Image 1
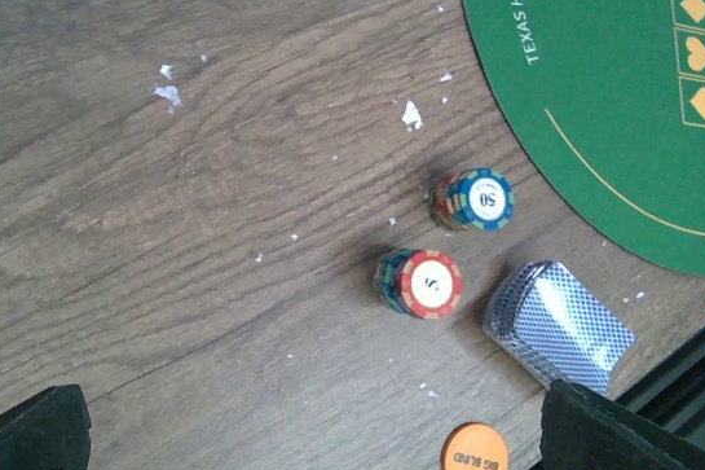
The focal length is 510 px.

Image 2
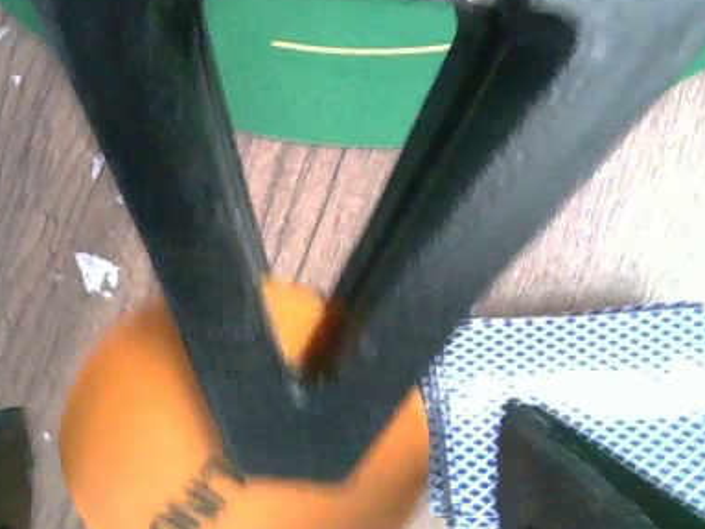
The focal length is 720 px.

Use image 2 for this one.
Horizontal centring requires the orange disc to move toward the right.
